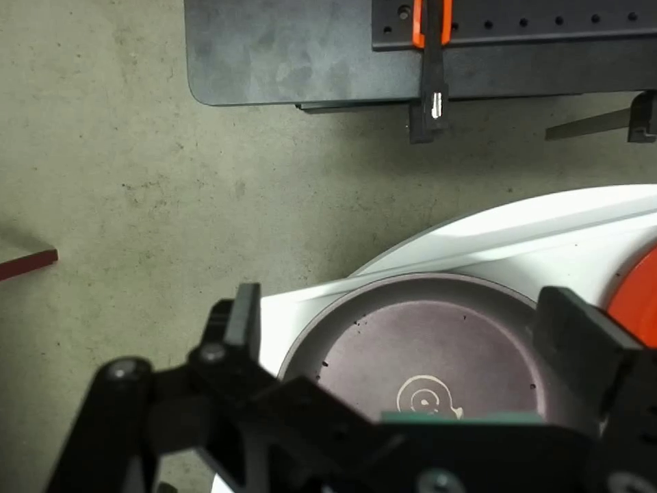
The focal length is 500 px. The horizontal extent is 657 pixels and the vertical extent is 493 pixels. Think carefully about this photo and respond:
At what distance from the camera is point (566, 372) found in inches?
5.75

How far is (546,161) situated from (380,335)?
39.01 inches

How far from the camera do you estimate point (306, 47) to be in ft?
1.458

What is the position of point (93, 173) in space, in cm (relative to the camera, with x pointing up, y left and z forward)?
(21.9, 70.4, 147.1)

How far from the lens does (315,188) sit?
1.408 metres

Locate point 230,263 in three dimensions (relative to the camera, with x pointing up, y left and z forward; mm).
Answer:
(-52, 291, 1471)

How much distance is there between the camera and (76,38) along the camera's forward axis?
1.413 m

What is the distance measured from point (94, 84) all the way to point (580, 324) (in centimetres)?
156.9

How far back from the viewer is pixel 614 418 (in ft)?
0.307

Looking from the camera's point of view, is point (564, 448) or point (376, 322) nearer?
point (564, 448)

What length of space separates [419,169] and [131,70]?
0.860 meters

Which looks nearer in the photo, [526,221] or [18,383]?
[526,221]

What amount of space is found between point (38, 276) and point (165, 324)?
0.439 meters

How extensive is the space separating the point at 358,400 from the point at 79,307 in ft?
4.228

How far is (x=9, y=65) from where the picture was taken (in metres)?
1.446

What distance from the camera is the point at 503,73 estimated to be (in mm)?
423

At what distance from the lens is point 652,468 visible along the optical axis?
7.9cm

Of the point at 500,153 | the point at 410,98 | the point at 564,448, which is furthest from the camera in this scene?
the point at 500,153

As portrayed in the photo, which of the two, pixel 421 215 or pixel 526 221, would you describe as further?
pixel 421 215

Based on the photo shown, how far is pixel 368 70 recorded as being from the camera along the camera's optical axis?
44.1 cm

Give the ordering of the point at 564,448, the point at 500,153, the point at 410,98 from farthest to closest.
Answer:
1. the point at 500,153
2. the point at 410,98
3. the point at 564,448

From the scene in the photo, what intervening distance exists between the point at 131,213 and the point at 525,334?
49.59 inches

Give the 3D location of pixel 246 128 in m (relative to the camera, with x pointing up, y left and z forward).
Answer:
(0.331, 0.230, 1.399)
